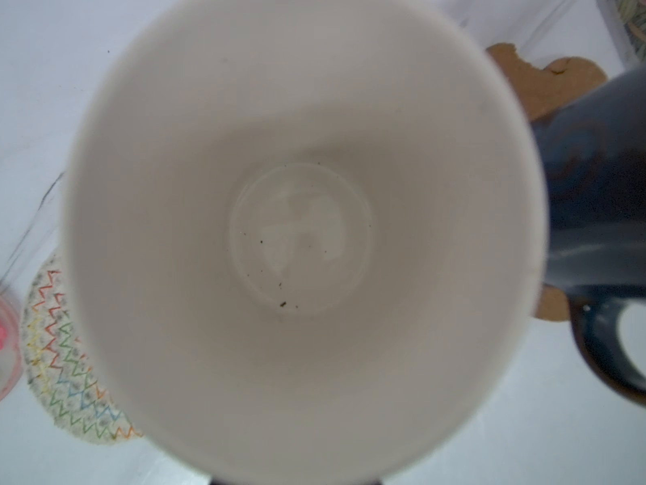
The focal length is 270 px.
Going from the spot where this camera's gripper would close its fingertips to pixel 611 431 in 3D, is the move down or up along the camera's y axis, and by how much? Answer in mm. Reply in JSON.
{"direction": "down", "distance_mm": 40}

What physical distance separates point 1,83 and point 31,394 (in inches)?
6.32

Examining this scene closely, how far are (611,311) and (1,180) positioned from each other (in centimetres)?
26.8

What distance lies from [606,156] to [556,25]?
12.6cm

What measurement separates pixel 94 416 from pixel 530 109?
0.856 feet

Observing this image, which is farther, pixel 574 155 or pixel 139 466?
pixel 139 466

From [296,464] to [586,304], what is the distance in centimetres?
10.3

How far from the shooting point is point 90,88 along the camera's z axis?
13.0 centimetres

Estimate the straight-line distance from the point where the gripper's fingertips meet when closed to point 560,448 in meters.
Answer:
0.15

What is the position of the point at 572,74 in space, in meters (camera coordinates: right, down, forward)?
(0.120, -0.077, 0.143)

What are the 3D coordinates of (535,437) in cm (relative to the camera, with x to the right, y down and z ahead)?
(10.3, 8.9, 15.2)

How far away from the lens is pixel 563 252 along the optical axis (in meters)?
0.09

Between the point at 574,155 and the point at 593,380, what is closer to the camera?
the point at 574,155

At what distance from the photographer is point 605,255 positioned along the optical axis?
0.257ft

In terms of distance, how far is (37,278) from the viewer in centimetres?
12.7

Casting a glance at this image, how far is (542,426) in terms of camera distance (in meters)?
0.15

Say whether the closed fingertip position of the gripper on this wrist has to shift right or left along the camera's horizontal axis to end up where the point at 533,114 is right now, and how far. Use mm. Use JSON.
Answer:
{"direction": "right", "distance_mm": 113}

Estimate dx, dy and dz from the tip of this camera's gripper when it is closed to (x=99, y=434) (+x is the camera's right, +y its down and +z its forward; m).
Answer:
(-0.103, 0.047, 0.036)

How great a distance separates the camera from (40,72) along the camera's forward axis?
5.03 inches

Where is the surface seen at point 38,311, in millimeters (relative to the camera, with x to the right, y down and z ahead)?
(-150, 34, 127)

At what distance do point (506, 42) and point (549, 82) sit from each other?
28 millimetres

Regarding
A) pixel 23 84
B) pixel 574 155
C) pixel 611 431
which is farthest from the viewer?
pixel 611 431

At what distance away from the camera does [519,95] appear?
0.14 metres

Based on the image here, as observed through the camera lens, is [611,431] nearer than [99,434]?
No

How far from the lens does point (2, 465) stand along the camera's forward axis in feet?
0.42

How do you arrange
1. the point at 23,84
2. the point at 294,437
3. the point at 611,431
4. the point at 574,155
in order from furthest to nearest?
1. the point at 611,431
2. the point at 23,84
3. the point at 574,155
4. the point at 294,437

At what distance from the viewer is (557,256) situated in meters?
0.09
